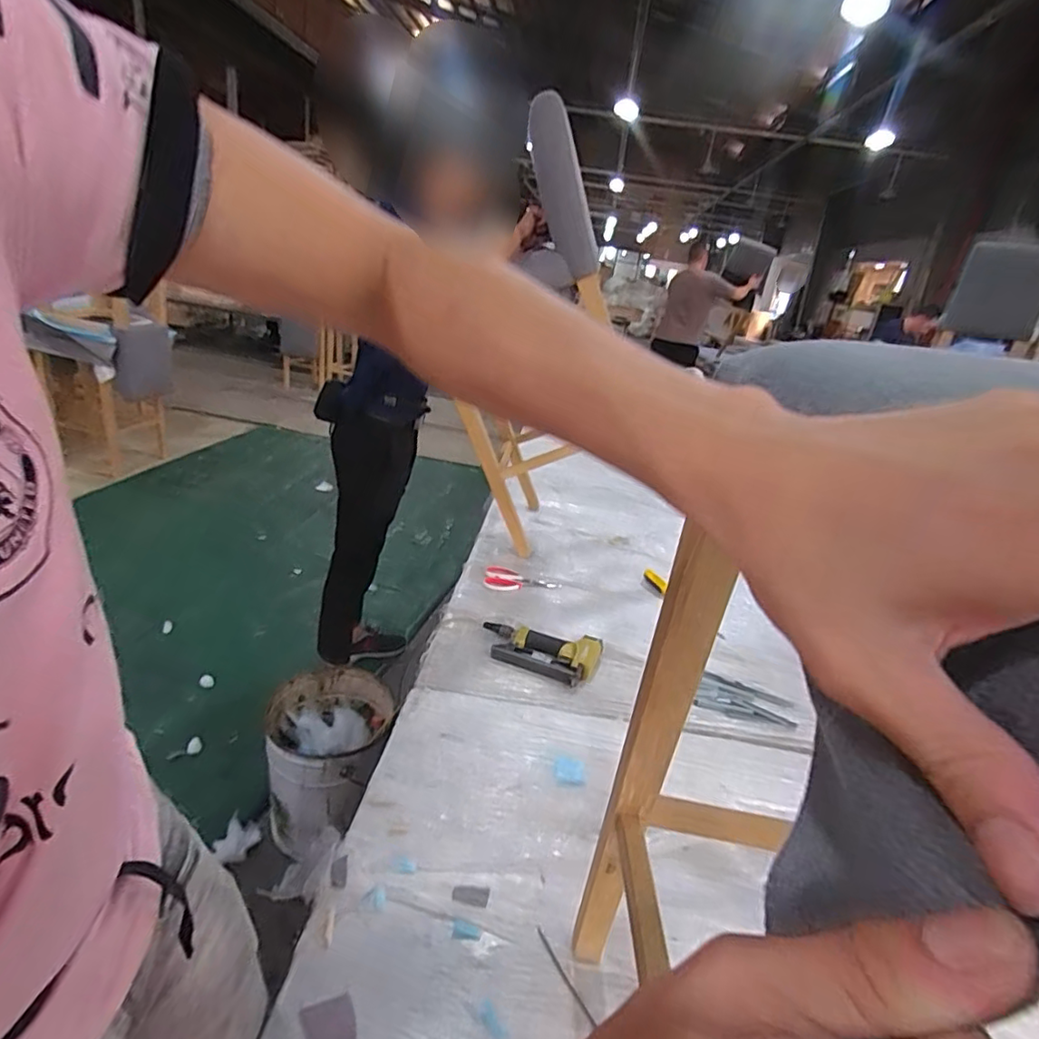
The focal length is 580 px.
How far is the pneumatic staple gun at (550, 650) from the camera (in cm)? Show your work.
Endpoints: (483, 627), (603, 646)
Physical size ≈ 24.1 cm
Apparent size = sqrt((603 - 483)^2 + (646 - 627)^2) = 121 px
Distance from the camera = focal length * physical size / apparent size = 580 * 24.1 / 121 = 115.5 cm
